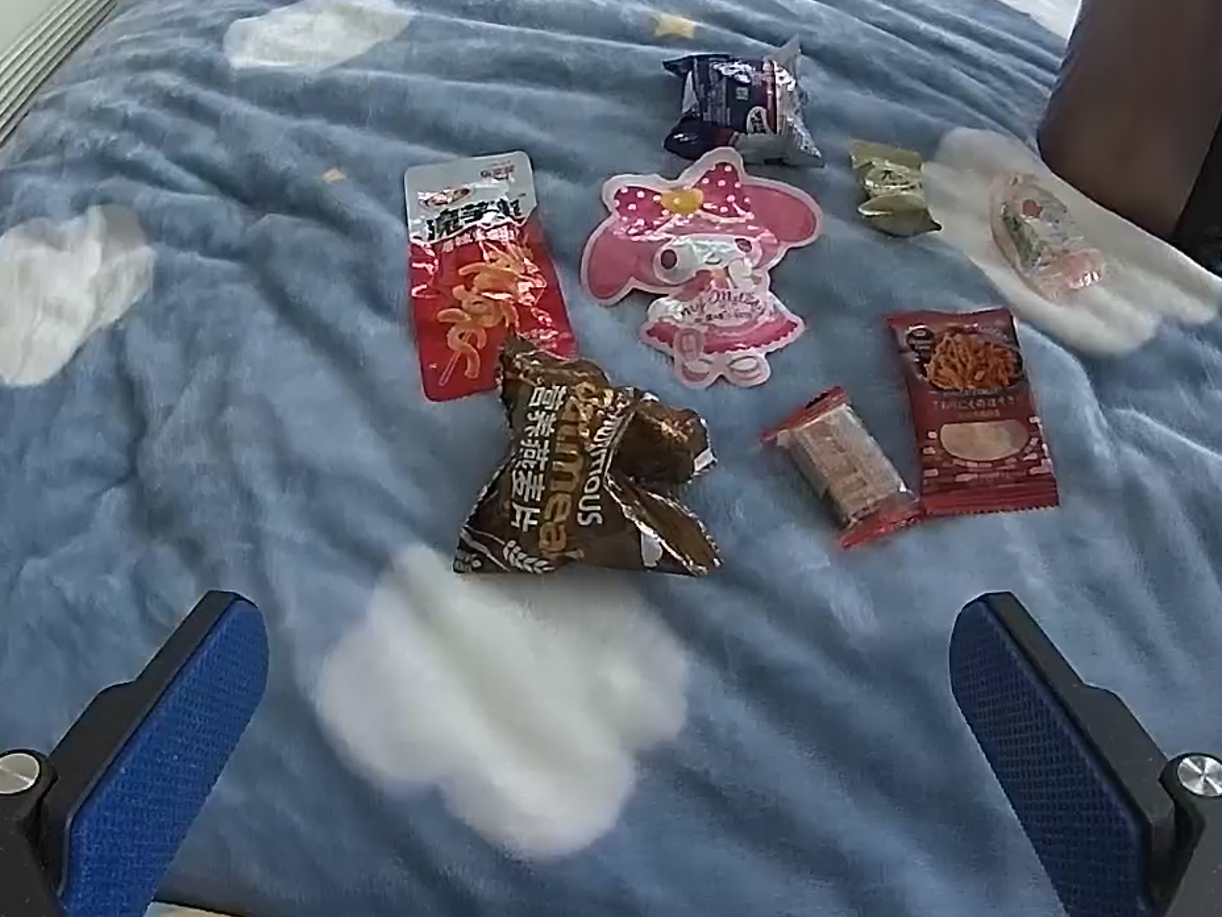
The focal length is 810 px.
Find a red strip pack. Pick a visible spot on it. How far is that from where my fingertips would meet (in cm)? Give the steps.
Where the fingertips would meet: pixel (599, 577), depth ≈ 13.1 cm
Red strip pack: pixel (483, 282), depth ≈ 33.9 cm
Forward = object depth − fingertip depth = 33.9 − 13.1 = 20.8 cm
Right of the fingertips ≈ -4.9 cm
Down from the fingertips ≈ -7.0 cm
Total distance = √(forward² + right² + down²) = √(20.8² + (-4.9)² + (-7.0)²) = 22.5 cm
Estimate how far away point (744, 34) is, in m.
0.458
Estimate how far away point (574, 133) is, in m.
0.401
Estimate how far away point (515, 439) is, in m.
0.275
